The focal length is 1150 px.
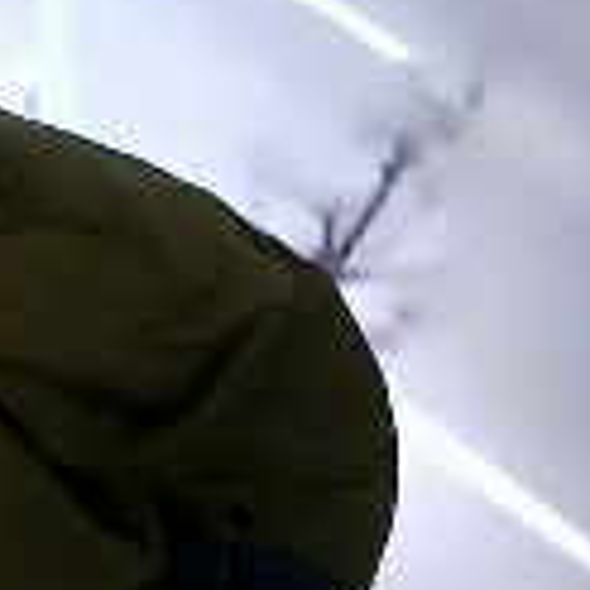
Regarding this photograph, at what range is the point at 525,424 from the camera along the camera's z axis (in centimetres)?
47.3

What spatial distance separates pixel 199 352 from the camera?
0.378 metres

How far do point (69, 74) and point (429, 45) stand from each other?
0.457 ft

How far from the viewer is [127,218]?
1.224 ft

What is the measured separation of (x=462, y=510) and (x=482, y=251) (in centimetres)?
10.5

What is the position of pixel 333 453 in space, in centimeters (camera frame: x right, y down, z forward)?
(1.4, 5.6, 41.0)

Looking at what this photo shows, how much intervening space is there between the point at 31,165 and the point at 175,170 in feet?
0.240

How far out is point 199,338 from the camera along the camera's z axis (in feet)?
1.235

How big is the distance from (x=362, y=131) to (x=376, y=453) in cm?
12.4

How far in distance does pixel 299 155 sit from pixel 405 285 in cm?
6.6

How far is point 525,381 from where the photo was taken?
0.472m

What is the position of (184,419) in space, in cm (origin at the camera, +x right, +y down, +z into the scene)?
(-3.6, 4.1, 37.6)

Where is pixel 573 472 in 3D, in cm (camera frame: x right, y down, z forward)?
(11.4, 7.3, 48.0)

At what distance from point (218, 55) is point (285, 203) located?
61 millimetres

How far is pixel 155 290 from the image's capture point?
37.2cm

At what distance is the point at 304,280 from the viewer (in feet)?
1.388

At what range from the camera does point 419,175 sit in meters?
0.457

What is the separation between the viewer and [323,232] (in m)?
0.447
